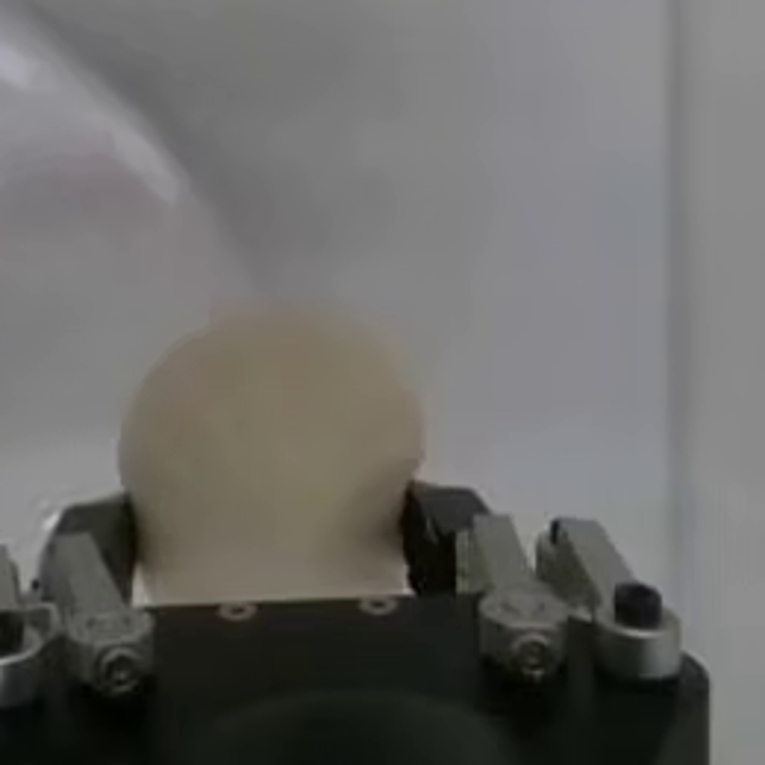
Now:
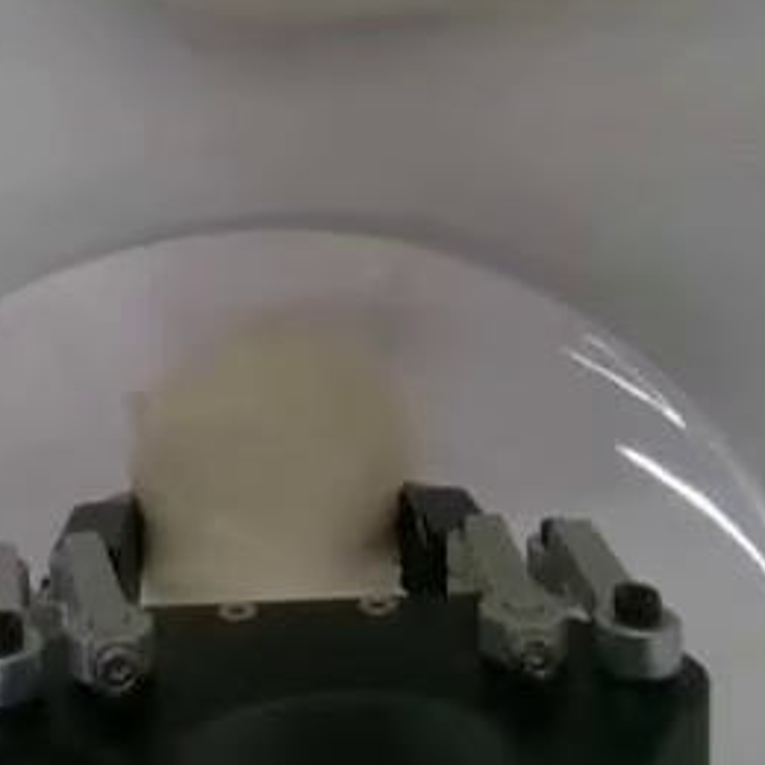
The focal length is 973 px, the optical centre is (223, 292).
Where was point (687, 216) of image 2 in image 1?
out of view
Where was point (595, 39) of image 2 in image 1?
out of view
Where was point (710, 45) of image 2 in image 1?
out of view
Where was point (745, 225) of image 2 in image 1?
out of view
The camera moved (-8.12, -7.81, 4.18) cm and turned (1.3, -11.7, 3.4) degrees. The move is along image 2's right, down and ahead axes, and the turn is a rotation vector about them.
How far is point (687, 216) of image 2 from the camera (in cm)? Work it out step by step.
In image 1: out of view, so can't triangulate
Estimated depth ≈ 29.2 cm
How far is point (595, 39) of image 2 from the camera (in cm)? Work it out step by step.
In image 1: out of view, so can't triangulate
Estimated depth ≈ 29.2 cm
